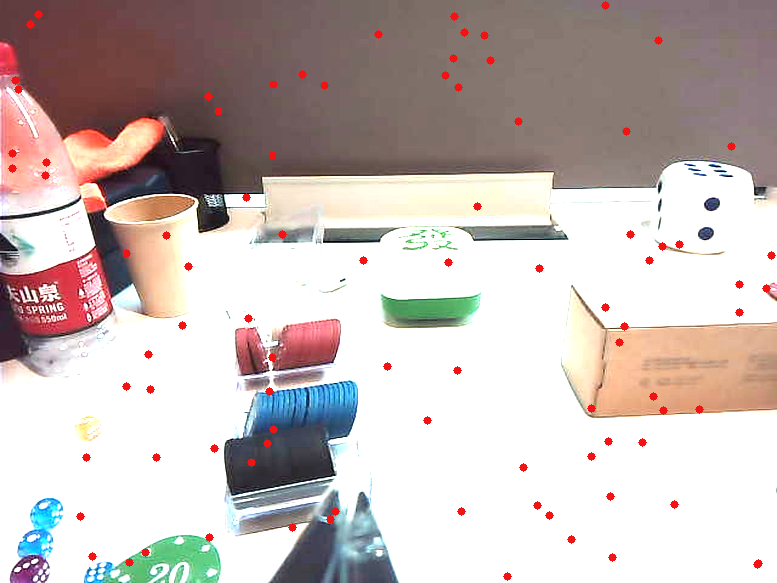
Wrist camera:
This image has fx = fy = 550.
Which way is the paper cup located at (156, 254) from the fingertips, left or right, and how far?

19.8 cm left.

